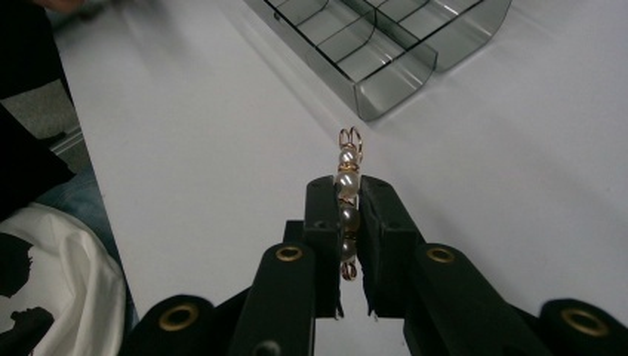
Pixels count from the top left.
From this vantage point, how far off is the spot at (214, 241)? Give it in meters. From the viewpoint of this photo, the spot at (214, 241) is 0.204 m away.
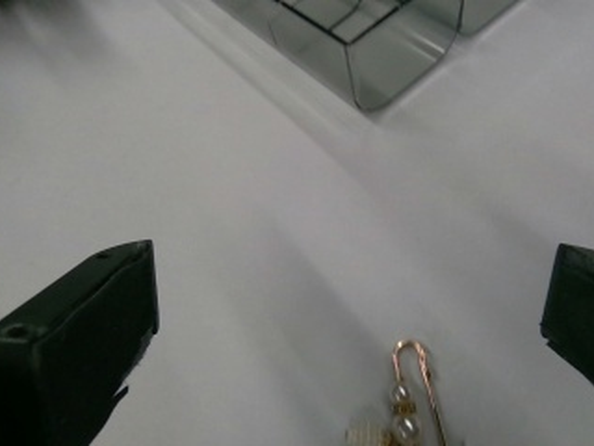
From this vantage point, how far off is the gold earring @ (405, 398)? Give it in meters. From the viewpoint of this photo, the gold earring @ (405, 398) is 0.128 m away.
